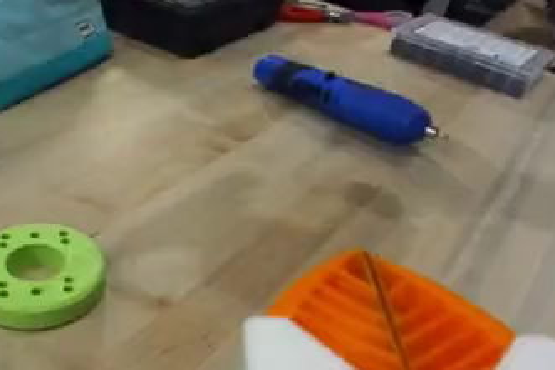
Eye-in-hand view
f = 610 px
Q: From this photo, how wide is the screwdriver? Report lengths in m. Answer in JSON.
A: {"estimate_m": 0.043}
Q: The screwdriver at (373, 109) to the teal pouch at (17, 34), how far? Report lengths in m. Answer in JSON.
A: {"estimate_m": 0.359}
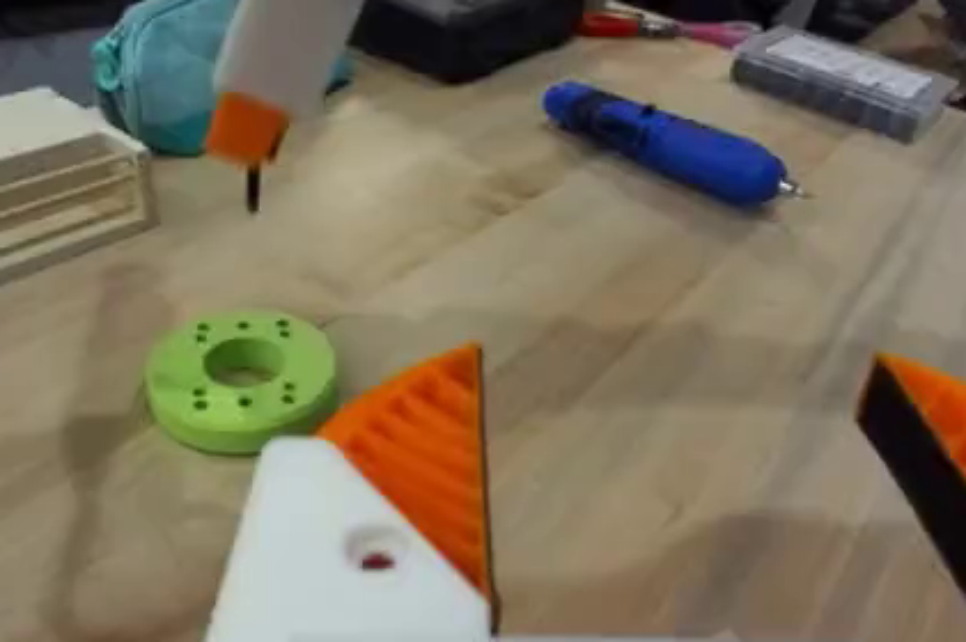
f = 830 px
Q: From this photo, how wide is the blue screwdriver? Report lengths in m. Answer in JSON.
A: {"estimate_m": 0.045}
Q: The teal pouch at (157, 51) to the blue screwdriver at (698, 154), how far? Report lengths in m. Answer in JSON.
A: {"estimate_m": 0.386}
